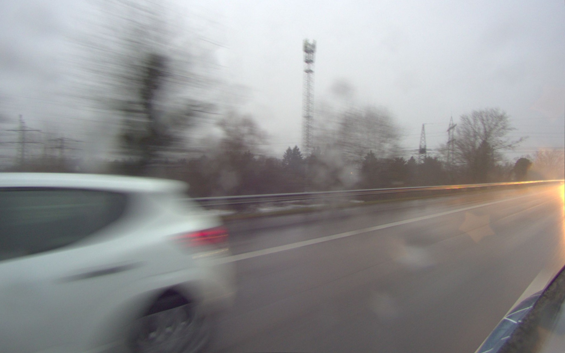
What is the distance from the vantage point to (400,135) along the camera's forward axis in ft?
85.0

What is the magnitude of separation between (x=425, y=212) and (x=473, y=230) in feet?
12.6

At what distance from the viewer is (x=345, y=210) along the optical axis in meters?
12.0

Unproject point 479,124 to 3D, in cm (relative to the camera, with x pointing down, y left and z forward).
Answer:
(-678, -2651, 3964)

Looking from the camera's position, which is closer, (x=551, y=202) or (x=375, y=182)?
(x=551, y=202)

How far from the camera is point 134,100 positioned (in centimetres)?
1116

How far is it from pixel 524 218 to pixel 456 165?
108ft

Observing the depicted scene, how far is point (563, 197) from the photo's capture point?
19.5 meters

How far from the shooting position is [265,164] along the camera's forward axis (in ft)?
53.2

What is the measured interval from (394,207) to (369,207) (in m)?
1.56

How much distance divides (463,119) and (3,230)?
52.8 metres

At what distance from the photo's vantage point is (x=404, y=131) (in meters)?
25.8

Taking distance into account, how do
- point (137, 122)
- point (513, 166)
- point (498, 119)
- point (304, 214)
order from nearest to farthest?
1. point (304, 214)
2. point (137, 122)
3. point (498, 119)
4. point (513, 166)

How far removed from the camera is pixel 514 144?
43.4 m

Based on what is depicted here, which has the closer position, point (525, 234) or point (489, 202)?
point (525, 234)

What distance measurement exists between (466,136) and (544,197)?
26.5 metres

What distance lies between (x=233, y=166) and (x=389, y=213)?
8.09 meters

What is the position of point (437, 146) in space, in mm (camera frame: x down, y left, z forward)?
(-4371, -23437, 44377)

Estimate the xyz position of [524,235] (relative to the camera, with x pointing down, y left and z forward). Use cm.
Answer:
(138, -586, 718)

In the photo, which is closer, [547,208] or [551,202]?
[547,208]

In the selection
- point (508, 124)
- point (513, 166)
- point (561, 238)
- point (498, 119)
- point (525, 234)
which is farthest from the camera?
point (513, 166)

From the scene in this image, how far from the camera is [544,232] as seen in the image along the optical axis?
7.70m

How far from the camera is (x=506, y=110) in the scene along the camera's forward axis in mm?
41791
